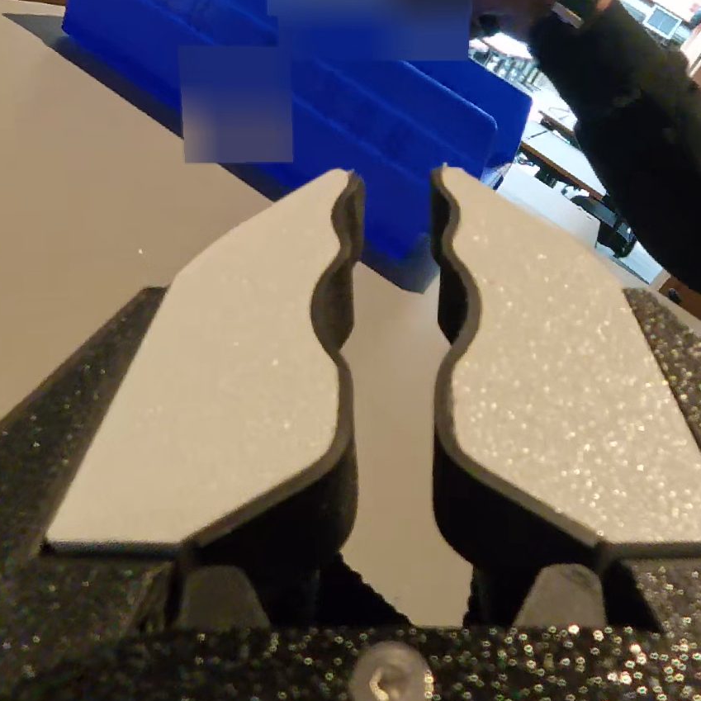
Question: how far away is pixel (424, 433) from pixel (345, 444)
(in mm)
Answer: 208 millimetres

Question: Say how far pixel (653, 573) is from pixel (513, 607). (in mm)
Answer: 167 millimetres

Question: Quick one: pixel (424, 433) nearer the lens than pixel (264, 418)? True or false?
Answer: false

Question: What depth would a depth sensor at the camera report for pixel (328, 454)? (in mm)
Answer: 75 millimetres

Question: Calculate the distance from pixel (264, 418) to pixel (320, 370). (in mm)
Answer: 10 millimetres

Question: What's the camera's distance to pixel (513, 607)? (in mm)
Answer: 220 millimetres

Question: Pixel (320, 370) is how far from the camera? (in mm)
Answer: 85 millimetres

